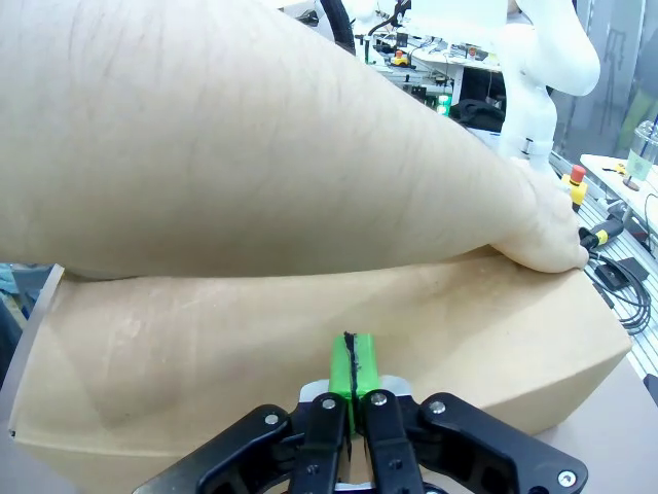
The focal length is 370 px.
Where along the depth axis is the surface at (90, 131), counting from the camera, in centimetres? 7.0
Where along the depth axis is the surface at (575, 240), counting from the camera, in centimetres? 21.3
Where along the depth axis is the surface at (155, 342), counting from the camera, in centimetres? 16.7
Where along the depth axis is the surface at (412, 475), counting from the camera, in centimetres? 7.0
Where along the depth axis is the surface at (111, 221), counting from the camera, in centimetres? 8.5
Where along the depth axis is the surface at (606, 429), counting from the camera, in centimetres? 22.2
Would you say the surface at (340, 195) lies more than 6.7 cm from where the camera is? yep
